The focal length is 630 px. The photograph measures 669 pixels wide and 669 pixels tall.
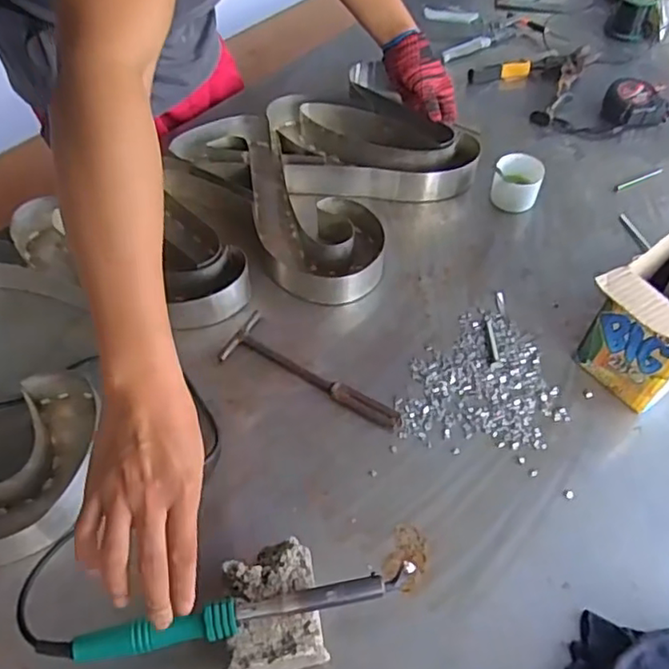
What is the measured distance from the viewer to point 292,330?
0.774 m

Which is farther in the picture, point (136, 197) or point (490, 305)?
point (490, 305)

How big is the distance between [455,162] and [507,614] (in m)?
0.624

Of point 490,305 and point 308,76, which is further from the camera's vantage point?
point 308,76

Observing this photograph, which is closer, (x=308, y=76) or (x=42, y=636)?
(x=42, y=636)

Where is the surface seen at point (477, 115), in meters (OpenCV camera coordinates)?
(0.241, -0.369, 1.066)

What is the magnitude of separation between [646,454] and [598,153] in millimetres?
528

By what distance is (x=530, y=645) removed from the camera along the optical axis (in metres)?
0.573

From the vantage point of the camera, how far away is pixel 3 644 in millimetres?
568

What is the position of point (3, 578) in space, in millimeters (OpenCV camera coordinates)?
(-309, 229, 590)

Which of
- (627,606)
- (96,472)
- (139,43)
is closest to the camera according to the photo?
(96,472)

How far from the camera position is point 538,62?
113.6 cm

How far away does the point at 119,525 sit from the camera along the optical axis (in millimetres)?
441

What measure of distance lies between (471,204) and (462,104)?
25.4cm

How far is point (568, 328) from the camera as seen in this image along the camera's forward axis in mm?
778

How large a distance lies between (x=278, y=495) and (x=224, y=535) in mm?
68

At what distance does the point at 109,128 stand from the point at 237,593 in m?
0.397

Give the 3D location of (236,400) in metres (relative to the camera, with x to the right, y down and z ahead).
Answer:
(-0.111, 0.075, 0.714)

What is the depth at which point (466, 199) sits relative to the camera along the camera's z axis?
959 mm

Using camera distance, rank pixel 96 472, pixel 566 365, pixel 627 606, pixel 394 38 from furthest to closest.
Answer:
pixel 394 38 > pixel 566 365 > pixel 627 606 > pixel 96 472

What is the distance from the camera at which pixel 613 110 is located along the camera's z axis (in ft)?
3.440

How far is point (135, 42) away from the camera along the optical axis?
1.707 feet

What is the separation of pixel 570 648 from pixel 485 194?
2.061ft
